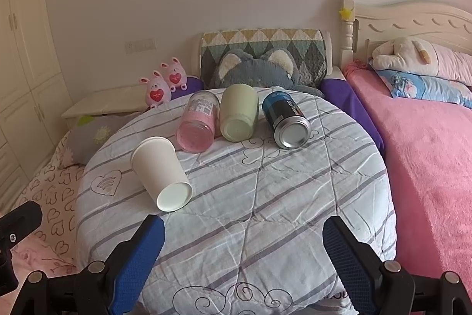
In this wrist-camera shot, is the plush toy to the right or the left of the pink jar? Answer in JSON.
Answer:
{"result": "right"}
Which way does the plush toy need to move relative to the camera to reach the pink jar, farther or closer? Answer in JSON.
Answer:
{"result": "closer"}
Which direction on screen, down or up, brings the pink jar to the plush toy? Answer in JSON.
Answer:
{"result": "up"}
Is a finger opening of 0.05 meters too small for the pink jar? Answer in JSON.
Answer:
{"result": true}
